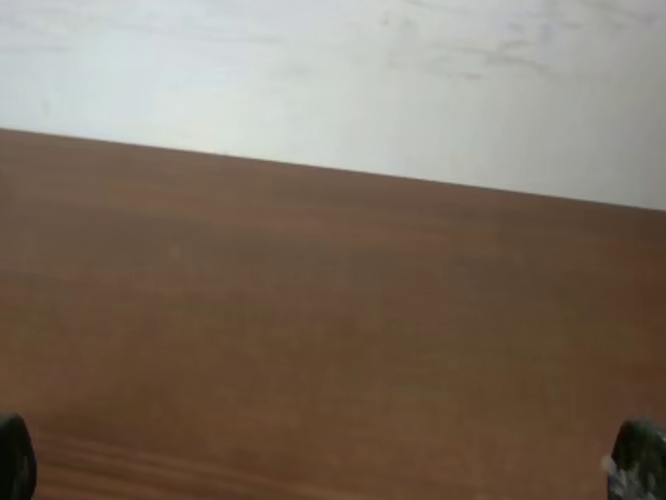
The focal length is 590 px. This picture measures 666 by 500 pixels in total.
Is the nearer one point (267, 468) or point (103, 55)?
point (267, 468)

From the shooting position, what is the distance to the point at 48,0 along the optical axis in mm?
568

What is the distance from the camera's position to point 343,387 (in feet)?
1.151

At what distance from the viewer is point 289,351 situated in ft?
1.225

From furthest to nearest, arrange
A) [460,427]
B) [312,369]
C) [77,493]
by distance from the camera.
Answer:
[312,369] → [460,427] → [77,493]

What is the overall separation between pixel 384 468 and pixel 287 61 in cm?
40.8

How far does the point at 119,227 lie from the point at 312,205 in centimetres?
17.2

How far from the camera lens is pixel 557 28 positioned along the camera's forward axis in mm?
539

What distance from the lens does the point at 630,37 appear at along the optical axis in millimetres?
536

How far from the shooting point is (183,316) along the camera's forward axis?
0.392 metres

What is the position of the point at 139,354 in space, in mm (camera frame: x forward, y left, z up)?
(357, 117, -63)

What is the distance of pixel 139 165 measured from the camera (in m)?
0.590

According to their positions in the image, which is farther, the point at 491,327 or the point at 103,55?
the point at 103,55

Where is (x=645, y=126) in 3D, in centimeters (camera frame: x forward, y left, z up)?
(57.5, -30.3, 12.0)

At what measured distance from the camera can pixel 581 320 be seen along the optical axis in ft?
1.421

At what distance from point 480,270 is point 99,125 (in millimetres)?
424

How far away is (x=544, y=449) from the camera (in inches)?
12.79

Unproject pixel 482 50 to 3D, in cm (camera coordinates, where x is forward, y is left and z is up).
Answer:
(55.4, -14.0, 18.8)

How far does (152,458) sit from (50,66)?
1.536 ft

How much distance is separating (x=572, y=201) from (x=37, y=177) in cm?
52.8

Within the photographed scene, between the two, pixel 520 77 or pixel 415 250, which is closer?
pixel 415 250

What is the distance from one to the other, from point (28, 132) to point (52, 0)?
0.144 meters

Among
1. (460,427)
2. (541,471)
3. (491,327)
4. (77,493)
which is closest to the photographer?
(77,493)
